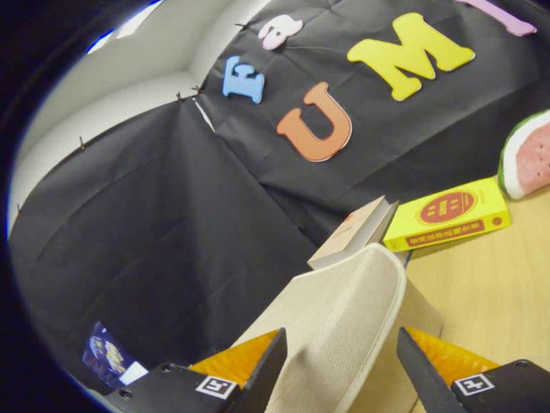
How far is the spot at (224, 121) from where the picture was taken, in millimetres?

1312 millimetres

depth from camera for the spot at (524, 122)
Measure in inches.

7.9 inches

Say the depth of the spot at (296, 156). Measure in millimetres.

1010 millimetres

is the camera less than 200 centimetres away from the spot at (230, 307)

Yep

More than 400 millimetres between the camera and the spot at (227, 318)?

Yep

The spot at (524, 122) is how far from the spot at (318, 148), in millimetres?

754 millimetres

